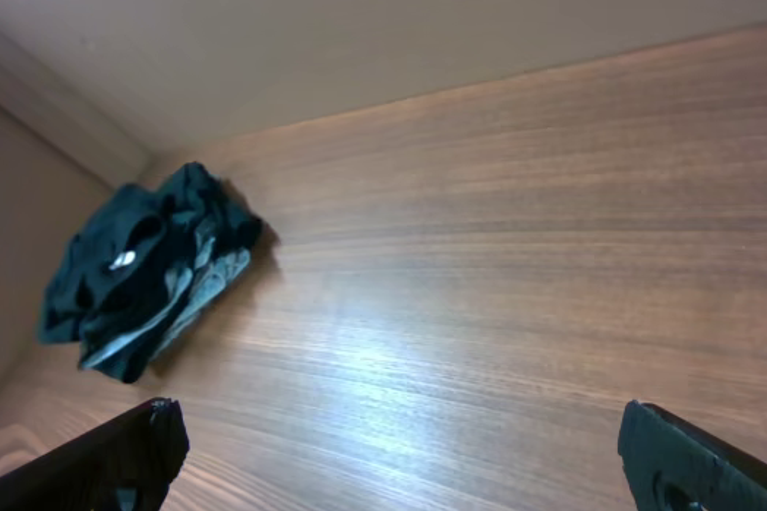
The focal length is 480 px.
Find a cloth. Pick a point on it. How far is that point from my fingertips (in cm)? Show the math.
Where the fingertips would meet: at (401, 423), depth ≈ 9.5 cm
Cloth: at (158, 252), depth ≈ 55.5 cm
Forward = object depth - fingertip depth = 55.5 - 9.5 = 46.0 cm
Right of the fingertips ≈ -28.6 cm
Down from the fingertips ≈ -3.1 cm
Distance = sqrt(forward^2 + right^2 + down^2) = sqrt(46.0^2 + (-28.6)^2 + (-3.1)^2) = 54.3 cm
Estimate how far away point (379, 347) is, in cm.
45.7
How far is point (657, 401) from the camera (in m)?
0.322
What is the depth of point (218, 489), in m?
0.458
